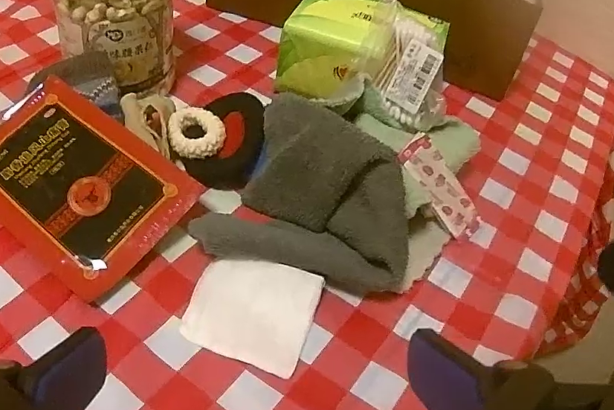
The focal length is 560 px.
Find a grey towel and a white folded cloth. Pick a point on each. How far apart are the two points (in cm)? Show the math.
Grey towel: pixel (324, 191), depth ~ 34.9 cm
White folded cloth: pixel (253, 314), depth ~ 33.0 cm
Difference across the image ~ 8.7 cm
Depth difference = 34.9 - 33.0 = 1.9 cm
Total distance = sqrt(difference across the image**2 + depth difference**2) = sqrt(8.7**2 + 1.9**2) = 8.9 cm
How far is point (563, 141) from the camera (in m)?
0.504
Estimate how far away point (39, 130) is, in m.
0.378
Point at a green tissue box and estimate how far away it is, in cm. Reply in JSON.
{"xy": [346, 42], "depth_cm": 42.6}
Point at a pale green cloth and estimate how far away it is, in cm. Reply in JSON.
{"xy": [443, 146], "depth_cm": 40.0}
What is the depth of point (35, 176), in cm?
36.1
